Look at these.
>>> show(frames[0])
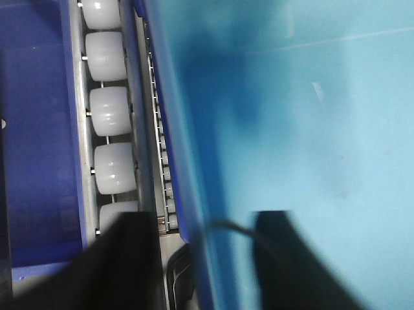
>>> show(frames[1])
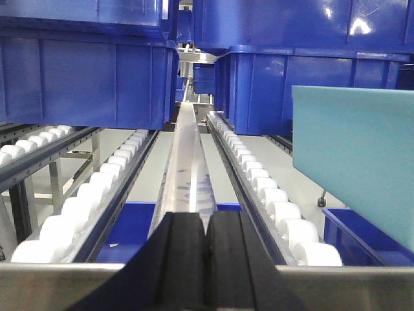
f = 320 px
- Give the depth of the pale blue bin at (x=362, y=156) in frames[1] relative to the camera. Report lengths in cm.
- approximately 29.0 cm
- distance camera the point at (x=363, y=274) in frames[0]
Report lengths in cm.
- approximately 21.0 cm
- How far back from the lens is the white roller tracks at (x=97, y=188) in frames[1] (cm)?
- approximately 31.9 cm
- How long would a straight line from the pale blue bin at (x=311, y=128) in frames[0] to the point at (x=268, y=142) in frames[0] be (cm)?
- approximately 3.0 cm
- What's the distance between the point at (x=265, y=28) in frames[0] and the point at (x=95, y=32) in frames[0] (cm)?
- approximately 11.8 cm
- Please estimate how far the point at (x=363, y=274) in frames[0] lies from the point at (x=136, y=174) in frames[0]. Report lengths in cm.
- approximately 16.4 cm
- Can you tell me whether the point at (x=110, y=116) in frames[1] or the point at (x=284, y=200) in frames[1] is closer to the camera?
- the point at (x=284, y=200) in frames[1]
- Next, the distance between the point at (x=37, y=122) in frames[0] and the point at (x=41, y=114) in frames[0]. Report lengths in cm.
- approximately 2.1 cm
